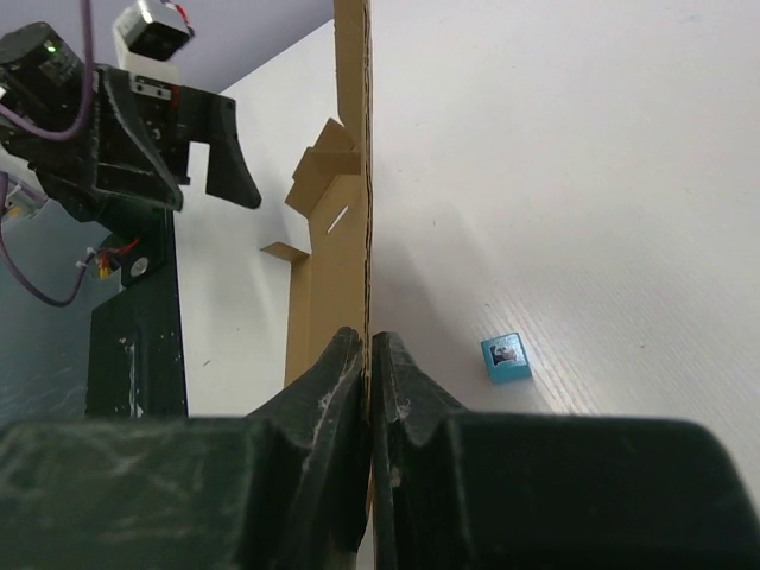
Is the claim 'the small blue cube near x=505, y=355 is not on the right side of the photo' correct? No
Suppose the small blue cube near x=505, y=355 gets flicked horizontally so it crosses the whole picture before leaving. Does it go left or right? Left
